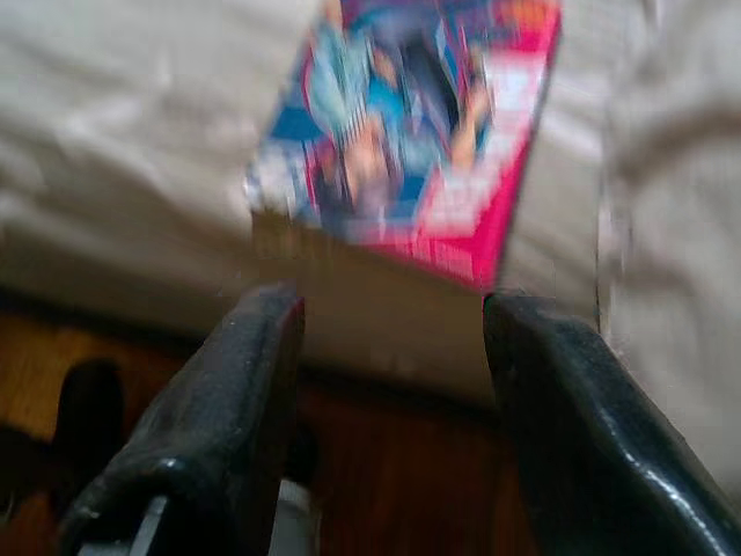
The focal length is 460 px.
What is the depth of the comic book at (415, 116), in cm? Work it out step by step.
Actual span ~ 14.6 cm
Edge pixels: (292, 82), (527, 148)
Apparent span = sqrt((527 - 292)**2 + (148 - 82)**2) = 244 px
Distance from the camera = focal length * actual span / apparent span = 460 * 14.6 / 244 = 27.5 cm
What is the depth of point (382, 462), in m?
0.65
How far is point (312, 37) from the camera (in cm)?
28.4
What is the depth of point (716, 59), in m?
0.23
